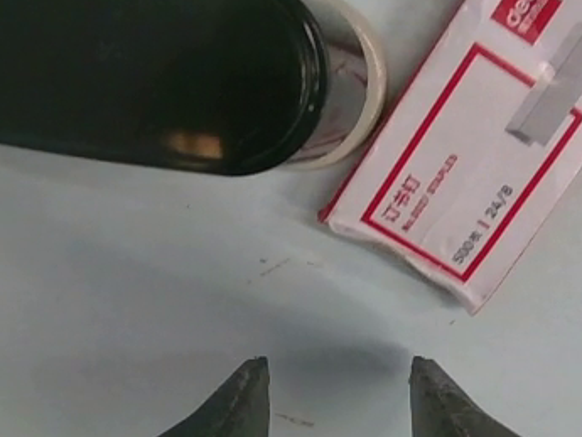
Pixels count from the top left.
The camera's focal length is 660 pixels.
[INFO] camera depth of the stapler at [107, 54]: 8.9 centimeters
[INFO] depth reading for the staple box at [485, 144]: 12.9 centimeters
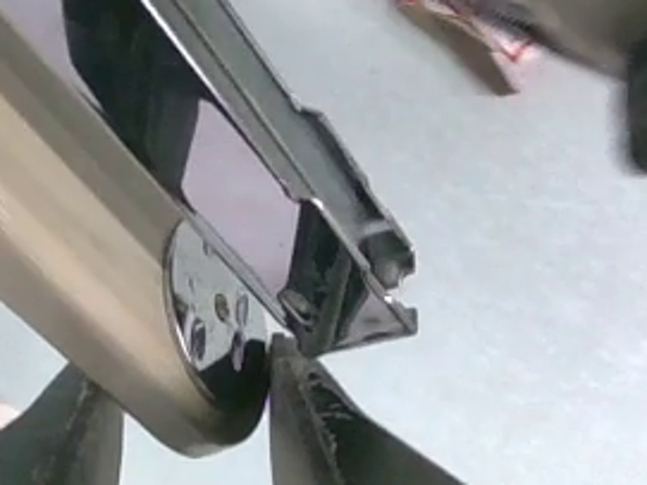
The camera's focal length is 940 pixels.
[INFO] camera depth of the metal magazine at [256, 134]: 11.0 centimeters
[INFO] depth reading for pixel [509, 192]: 26.8 centimeters
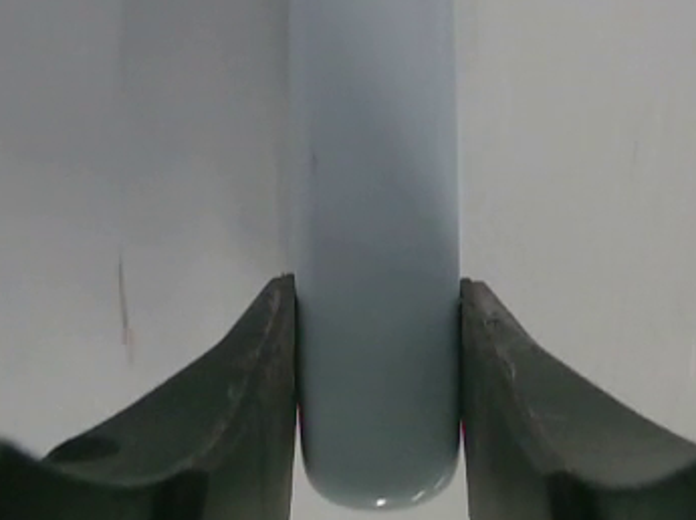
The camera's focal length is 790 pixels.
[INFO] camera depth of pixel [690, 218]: 18.0 centimeters
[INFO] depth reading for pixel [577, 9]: 16.4 centimeters
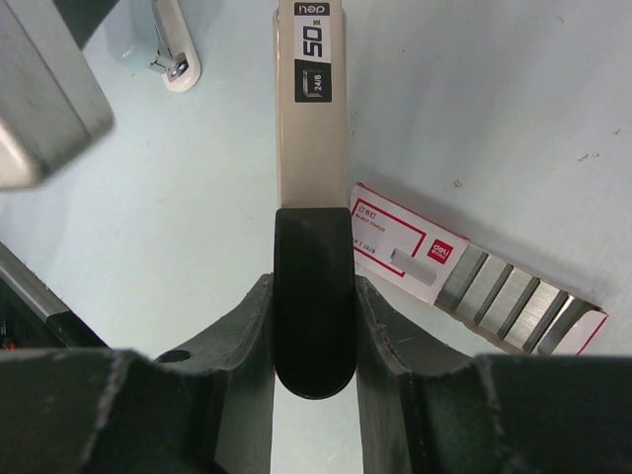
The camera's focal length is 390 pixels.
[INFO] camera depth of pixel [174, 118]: 27.9 centimeters
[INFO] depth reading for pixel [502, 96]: 18.5 centimeters
